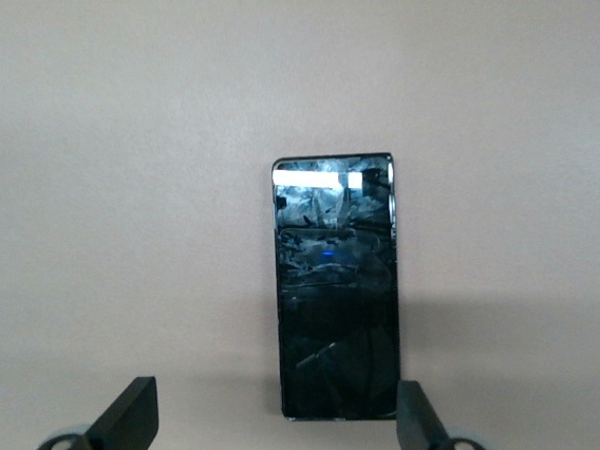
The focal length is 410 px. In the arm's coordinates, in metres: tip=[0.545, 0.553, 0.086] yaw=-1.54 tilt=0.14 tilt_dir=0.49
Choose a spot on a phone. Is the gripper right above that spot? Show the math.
Phone: at (332, 200)
Spot straight below the gripper: (295, 347)
Error right in the image ≈ 0.023 m
Error up in the image ≈ 0.083 m
Image right, in the arm's axes = (cos(yaw), sin(yaw)) = (cos(-1.54), sin(-1.54)) = (0.031, -1.000)
Image up, in the arm's axes = (-sin(yaw), cos(yaw)) = (1.000, 0.031)
Move = error right · image right + error up · image up = 0.023 · (0.031, -1.000) + 0.083 · (1.000, 0.031) = (0.084, -0.020) m
New position = tip + move = (0.545, 0.553) + (0.084, -0.020) = (0.629, 0.533) m
Length of the move = √(0.084² + (-0.020)²) = 0.086 m
Lined up (within 0.02 m)? 0.086 ≥ 0.02, so no
